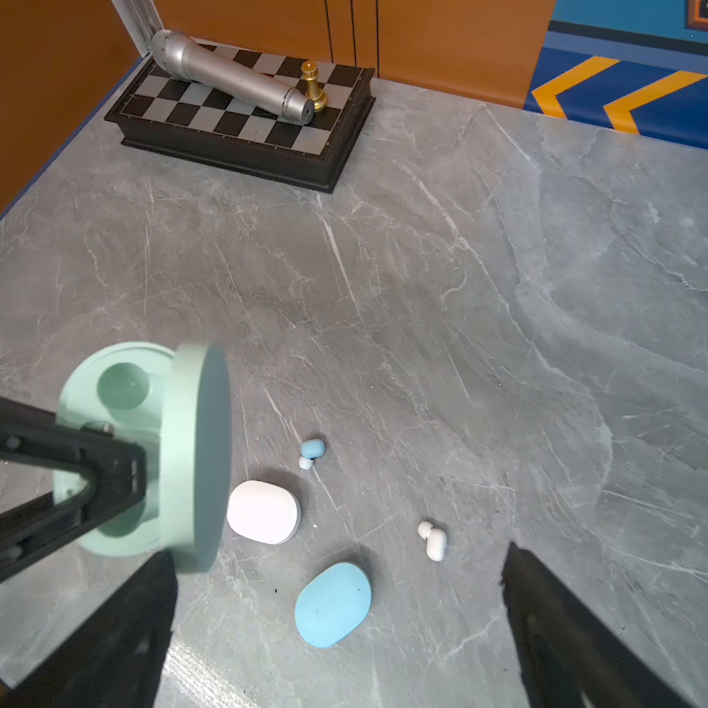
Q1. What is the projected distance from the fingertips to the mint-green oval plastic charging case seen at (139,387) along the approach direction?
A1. The mint-green oval plastic charging case seen at (139,387): 4.2 cm.

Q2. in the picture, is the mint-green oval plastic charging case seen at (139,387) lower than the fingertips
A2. No.

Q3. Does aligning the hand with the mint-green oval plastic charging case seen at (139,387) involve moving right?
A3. No.

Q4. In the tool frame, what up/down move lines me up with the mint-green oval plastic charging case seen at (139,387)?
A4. In gripper coordinates, the vertical correction needed to align with the mint-green oval plastic charging case seen at (139,387) is 2.2 cm up.

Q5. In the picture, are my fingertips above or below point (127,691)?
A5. In the picture, the fingertips are above point (127,691).

